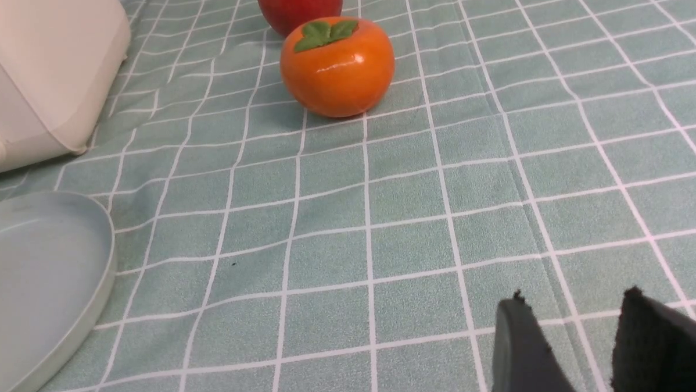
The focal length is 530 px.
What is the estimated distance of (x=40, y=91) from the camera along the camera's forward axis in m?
0.40

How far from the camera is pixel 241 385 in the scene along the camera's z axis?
0.853 ft

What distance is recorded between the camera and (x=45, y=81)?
0.41 meters

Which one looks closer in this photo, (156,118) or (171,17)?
(156,118)

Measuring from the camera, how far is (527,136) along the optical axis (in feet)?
1.13

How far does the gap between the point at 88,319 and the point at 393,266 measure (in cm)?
17.2

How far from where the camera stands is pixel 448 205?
315 mm

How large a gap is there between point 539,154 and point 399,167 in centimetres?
8.9

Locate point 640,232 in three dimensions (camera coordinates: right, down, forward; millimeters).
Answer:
(151, 19, 268)

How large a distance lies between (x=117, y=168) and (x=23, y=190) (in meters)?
0.08

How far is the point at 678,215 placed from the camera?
26.9 centimetres

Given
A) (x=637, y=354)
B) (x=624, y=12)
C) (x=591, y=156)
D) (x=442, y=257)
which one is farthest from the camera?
(x=624, y=12)

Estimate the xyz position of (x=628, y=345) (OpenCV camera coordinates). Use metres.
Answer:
(0.055, 0.029, 0.102)

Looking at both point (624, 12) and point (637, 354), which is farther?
point (624, 12)

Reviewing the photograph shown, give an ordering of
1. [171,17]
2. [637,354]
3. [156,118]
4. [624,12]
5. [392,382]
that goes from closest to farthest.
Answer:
[637,354]
[392,382]
[624,12]
[156,118]
[171,17]

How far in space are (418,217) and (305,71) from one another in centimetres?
13.9

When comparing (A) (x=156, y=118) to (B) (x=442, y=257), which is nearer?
(B) (x=442, y=257)

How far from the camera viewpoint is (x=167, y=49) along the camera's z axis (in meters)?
0.58

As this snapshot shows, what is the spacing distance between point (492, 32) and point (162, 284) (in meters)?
0.33

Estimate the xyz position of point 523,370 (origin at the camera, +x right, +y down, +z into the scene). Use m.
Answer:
(0.029, 0.029, 0.085)

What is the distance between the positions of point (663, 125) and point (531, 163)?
0.274ft

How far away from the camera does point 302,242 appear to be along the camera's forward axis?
0.32m

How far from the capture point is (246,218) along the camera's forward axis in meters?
0.35
